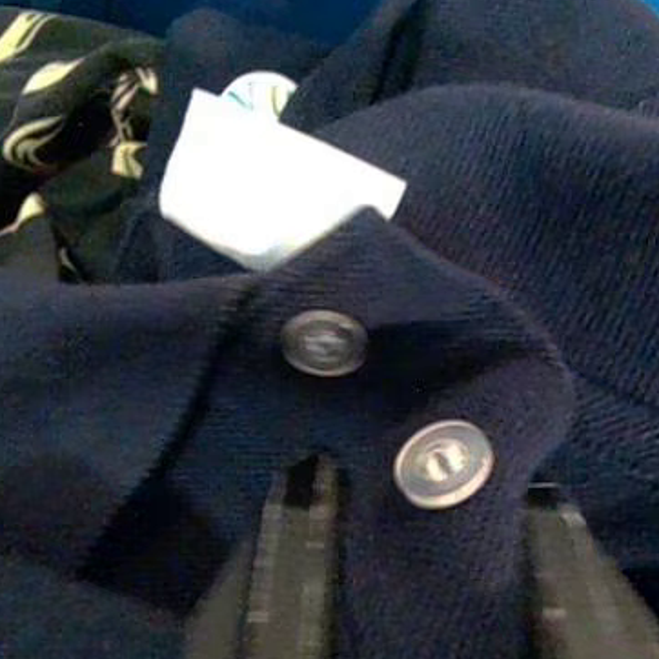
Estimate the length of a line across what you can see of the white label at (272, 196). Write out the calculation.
Physical span ≈ 1.8 cm
Edges: (242, 262), (302, 135)
Apparent span = √((302 − 242)² + (262 − 135)²) = 140 px
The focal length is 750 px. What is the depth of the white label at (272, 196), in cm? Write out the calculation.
Distance from the camera = focal length × physical span / apparent span = 750 × 1.8 / 140 = 9.6 cm
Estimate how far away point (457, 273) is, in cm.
8.7
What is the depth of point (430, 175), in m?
0.096
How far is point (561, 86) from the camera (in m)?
0.113
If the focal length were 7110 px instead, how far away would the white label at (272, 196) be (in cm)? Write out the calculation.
Distance from the camera = focal length × physical span / apparent span = 7110 × 1.8 / 140 = 91.4 cm
